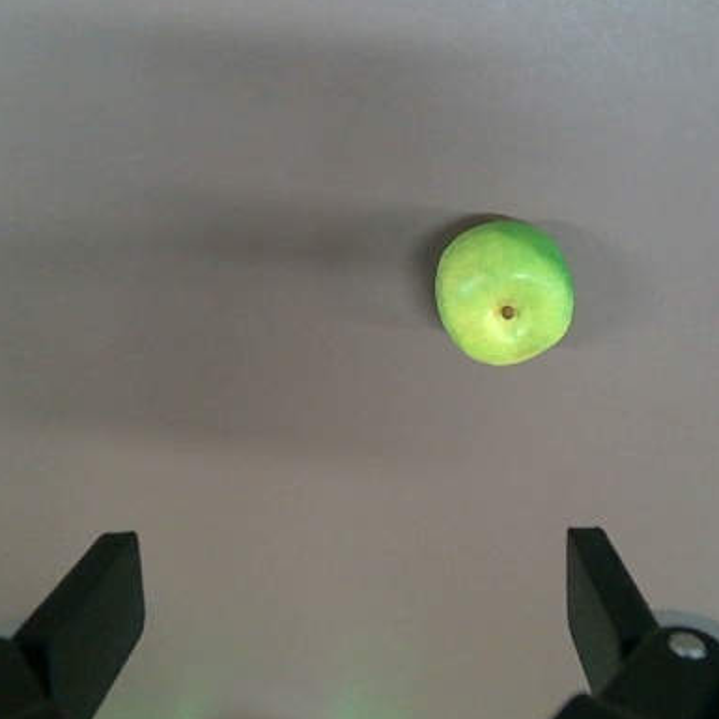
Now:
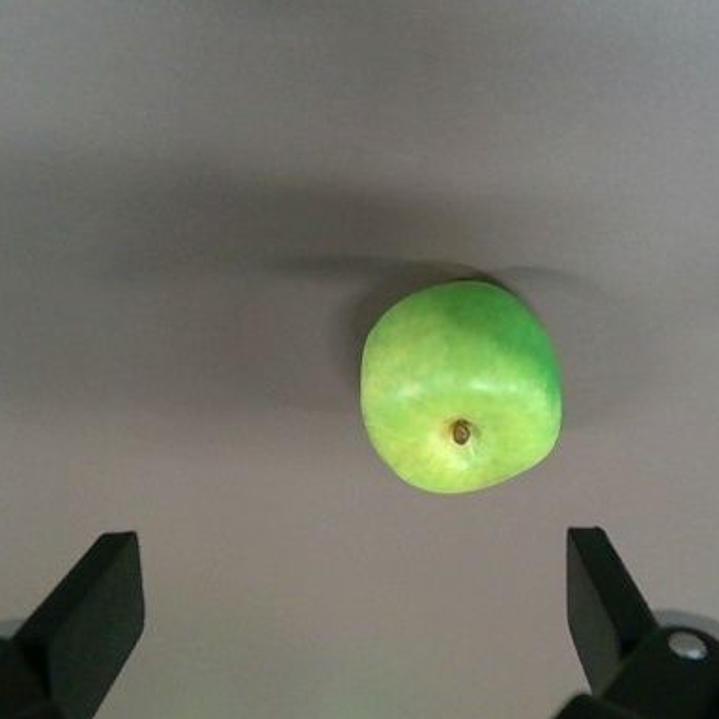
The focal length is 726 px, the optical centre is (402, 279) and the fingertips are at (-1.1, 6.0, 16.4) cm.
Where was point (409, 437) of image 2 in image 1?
[475, 311]
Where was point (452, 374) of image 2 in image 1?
[507, 266]
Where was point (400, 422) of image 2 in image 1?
[469, 300]
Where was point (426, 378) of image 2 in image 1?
[489, 269]
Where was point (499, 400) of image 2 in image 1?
[536, 285]
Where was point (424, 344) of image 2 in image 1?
[488, 248]
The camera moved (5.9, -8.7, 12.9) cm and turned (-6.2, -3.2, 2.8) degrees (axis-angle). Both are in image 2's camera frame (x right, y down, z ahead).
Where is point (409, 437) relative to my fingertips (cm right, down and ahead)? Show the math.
In image 1: (475, 311)
Lens distortion: small
Without the rotation = (475, 311) rotated by (6.2, 3.2, -2.8) degrees = (516, 228)
Parallax in y = 228 − 437 = -209 px
Pixels from centre = 228 − 279 = -51 px
Depth = (focal length × move down − pixels from centre × move ahead) ÷ parallax = (726 × (-8.7) − (-51) × 12.9) ÷ (-209) = (-6316.2 − (-657.9)) ÷ (-209) = -5658.3 ÷ (-209) = 27.1 cm
Right of the camera = (x − centre x) × depth ÷ focal length = (409 − 402) × 27.1 ÷ 726 = 0.3 cm
Down from the camera = (y − centre y) × depth ÷ focal length = (437 − 279) × 27.1 ÷ 726 = 5.9 cm
Offset = (right, down, depth) − fingertips = (0.3, 5.9, 27.1) − (-1.1, 6.0, 16.4) = (1.4, -0.1, 10.7) cm
Between the fingers? no
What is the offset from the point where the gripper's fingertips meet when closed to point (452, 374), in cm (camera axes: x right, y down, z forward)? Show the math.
In image 1: (507, 266)
Lens distortion: small
Without the rotation = (507, 266) rotated by (6.2, 3.2, -2.8) degrees = (547, 180)
Parallax in y = 180 − 374 = -194 px
Pixels from centre = 180 − 279 = -99 px
Depth = (focal length × move down − pixels from centre × move ahead) ÷ parallax = (726 × (-8.7) − (-99) × 12.9) ÷ (-194) = (-6316.2 − (-1277.1)) ÷ (-194) = -5039.1 ÷ (-194) = 26.0 cm
Right of the camera = (x − centre x) × depth ÷ focal length = (452 − 402) × 26.0 ÷ 726 = 1.8 cm
Down from the camera = (y − centre y) × depth ÷ focal length = (374 − 279) × 26.0 ÷ 726 = 3.4 cm
Offset = (right, down, depth) − fingertips = (1.8, 3.4, 26.0) − (-1.1, 6.0, 16.4) = (2.9, -2.6, 9.6) cm
Between the fingers? no
